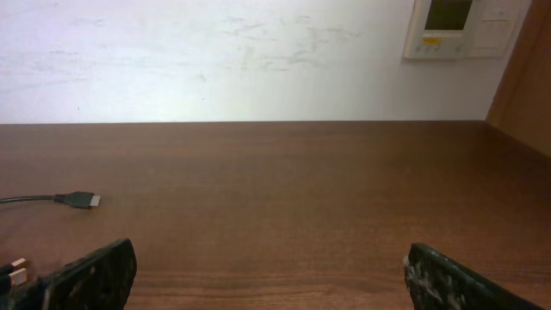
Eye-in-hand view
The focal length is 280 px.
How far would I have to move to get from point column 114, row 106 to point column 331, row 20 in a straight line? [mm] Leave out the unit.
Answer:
479
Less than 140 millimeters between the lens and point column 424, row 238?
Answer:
No
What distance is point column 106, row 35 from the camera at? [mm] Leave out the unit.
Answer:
524
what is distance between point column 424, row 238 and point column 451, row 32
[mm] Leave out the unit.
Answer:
447
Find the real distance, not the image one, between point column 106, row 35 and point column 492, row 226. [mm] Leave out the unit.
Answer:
694
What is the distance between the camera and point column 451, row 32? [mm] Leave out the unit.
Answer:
555
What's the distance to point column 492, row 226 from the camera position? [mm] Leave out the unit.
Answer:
351
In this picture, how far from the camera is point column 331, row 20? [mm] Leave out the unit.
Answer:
537
